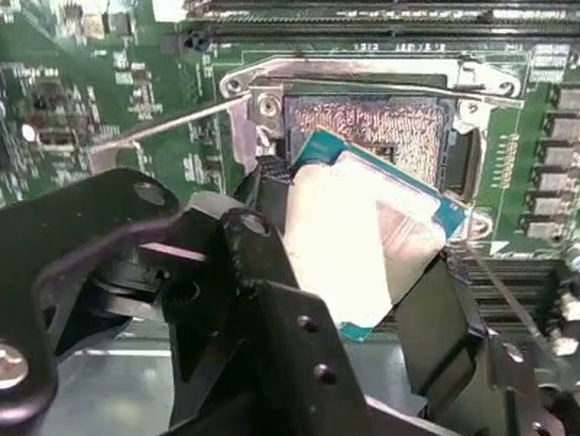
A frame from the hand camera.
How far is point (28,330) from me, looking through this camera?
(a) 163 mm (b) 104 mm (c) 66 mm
c
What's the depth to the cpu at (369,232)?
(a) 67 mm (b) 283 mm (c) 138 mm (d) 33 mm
c
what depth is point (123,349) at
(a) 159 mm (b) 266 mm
b
